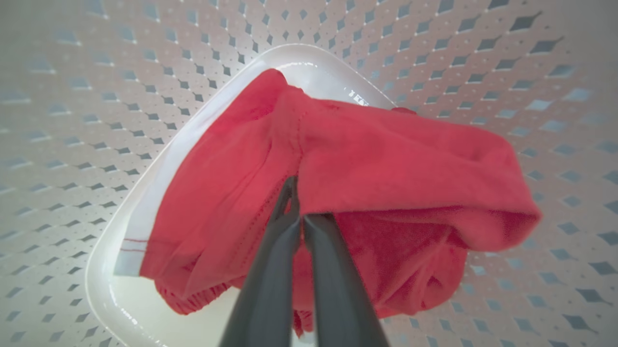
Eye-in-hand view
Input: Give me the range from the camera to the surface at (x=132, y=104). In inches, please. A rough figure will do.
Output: 5 in.
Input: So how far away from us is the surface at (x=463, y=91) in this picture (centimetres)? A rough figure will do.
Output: 13 cm.
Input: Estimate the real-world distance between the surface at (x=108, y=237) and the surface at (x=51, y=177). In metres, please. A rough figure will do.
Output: 0.07 m.
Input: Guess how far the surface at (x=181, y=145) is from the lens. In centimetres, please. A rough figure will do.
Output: 17 cm.
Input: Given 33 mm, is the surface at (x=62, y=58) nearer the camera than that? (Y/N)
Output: N.
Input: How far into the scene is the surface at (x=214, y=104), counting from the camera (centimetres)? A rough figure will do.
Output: 17 cm.
